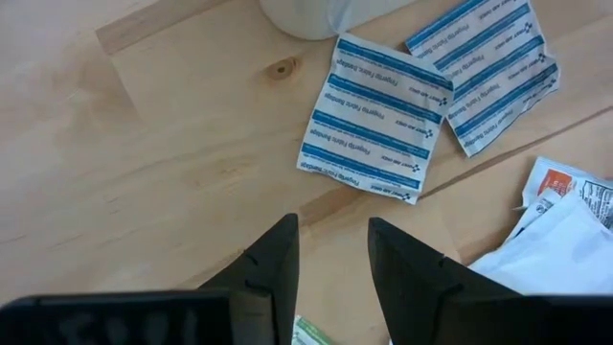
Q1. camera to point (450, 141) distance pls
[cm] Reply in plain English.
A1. That's 15.5 cm.

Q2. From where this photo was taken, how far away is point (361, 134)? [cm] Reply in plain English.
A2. Point (361, 134) sits about 15.1 cm away.

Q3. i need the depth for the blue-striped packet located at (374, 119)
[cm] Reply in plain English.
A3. Approximately 15.0 cm.

